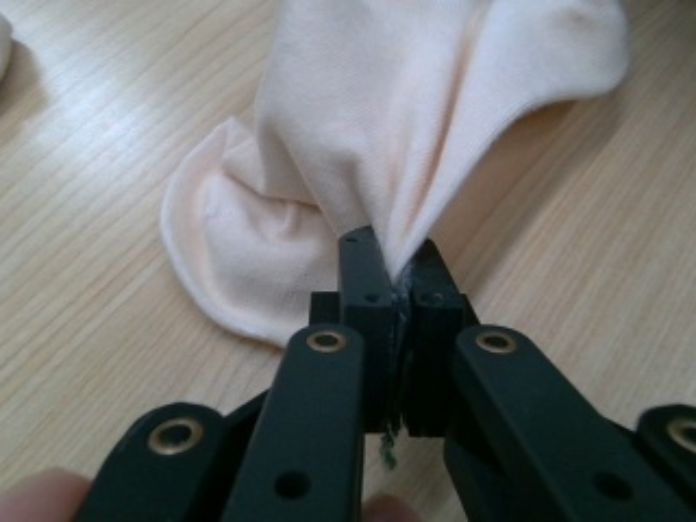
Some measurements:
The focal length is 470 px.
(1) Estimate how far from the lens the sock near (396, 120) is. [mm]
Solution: 100
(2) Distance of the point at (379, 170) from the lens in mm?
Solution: 97
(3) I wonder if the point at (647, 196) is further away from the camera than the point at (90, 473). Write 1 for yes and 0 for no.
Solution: 1
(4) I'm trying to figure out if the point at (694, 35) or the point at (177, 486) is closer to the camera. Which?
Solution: point at (177, 486)
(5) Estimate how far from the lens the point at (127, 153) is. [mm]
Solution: 149
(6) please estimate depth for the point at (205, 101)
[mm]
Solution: 158
